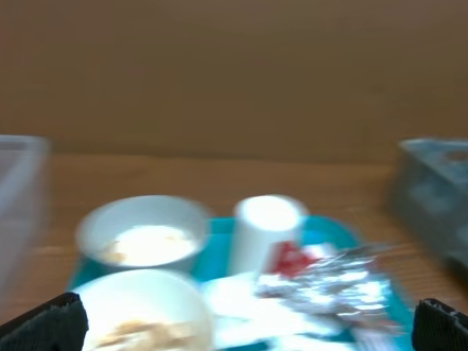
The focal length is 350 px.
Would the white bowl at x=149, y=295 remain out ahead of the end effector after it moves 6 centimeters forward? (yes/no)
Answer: yes
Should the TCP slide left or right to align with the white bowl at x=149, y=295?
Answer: left
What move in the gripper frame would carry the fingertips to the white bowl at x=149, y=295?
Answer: left 8.4 centimeters, down 13.3 centimeters, forward 14.7 centimeters
